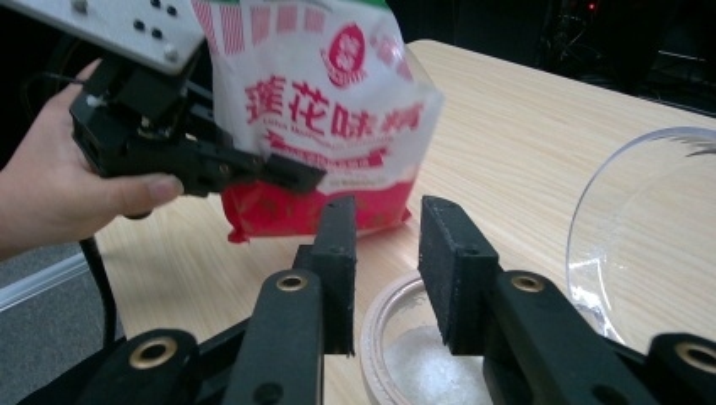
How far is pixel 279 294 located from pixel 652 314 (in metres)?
0.285

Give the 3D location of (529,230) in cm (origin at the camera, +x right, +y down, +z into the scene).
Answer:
(14.6, 2.4, 31.1)

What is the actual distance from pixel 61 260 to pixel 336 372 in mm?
1358

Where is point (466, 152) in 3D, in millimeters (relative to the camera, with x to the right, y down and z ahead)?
(120, -54, 402)

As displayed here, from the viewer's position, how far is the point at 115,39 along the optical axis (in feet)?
0.475

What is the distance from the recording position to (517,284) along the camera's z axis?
0.071m

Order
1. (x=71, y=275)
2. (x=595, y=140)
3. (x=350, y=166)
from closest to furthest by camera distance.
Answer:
(x=350, y=166), (x=595, y=140), (x=71, y=275)

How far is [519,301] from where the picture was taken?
6.5 centimetres

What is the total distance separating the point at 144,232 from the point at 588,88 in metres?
0.563

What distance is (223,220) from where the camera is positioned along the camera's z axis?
0.357 meters

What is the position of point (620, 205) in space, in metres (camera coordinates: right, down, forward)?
(0.098, 0.001, 0.136)

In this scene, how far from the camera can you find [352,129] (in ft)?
0.696

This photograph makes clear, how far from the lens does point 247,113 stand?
0.649 ft

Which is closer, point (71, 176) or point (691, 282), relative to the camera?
point (71, 176)

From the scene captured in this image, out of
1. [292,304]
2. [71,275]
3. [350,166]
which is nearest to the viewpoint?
[292,304]

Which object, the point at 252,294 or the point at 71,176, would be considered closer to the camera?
the point at 71,176

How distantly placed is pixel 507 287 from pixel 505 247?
0.817 ft

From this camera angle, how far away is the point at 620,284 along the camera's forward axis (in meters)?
0.266

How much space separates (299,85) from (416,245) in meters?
0.173

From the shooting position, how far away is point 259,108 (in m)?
0.198

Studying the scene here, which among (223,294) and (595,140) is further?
(595,140)

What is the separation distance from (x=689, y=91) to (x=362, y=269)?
2028 millimetres

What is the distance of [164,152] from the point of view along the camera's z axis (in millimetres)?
188
